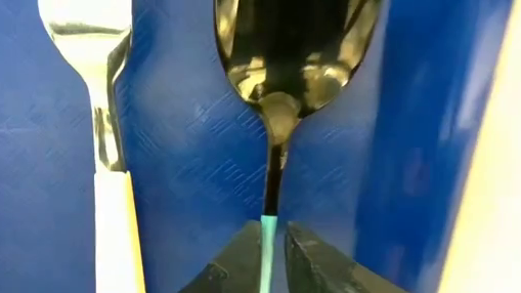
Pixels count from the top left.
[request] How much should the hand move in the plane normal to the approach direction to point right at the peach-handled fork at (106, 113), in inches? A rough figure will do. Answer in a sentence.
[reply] Slide 2 inches to the left and 2 inches up.
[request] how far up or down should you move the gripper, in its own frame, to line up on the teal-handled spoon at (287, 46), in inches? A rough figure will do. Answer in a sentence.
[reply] It's 2 inches up.
